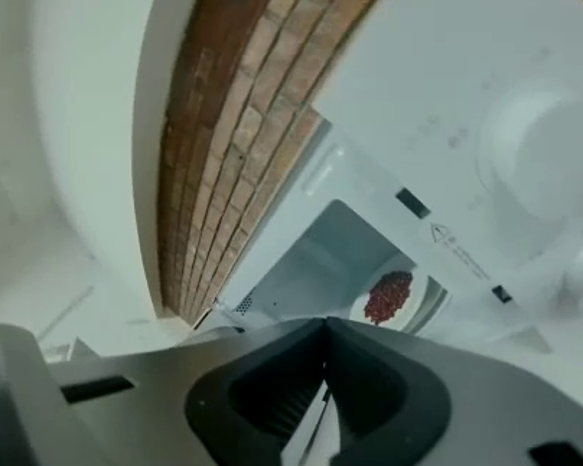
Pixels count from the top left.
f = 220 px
(1) If I'm looking through this camera, how far away is the spot at x=321, y=165?
A. 58 millimetres
B. 253 millimetres
C. 121 millimetres
Solution: C
(2) Checking: how far is the spot at x=182, y=189 from my camera right now?
A. 410 millimetres
B. 1294 millimetres
C. 728 millimetres
Solution: C
(3) Tell me how far into the scene the spot at x=436, y=244 sits, measured from the camera.
A. 229 millimetres
B. 116 millimetres
Solution: B
(4) distance from camera to the spot at x=347, y=279?
A. 298 millimetres
B. 738 millimetres
C. 469 millimetres
Solution: C
(5) Which of these two is further from the camera: the spot at x=264, y=26, the spot at x=443, y=339?
A. the spot at x=443, y=339
B. the spot at x=264, y=26
Solution: B
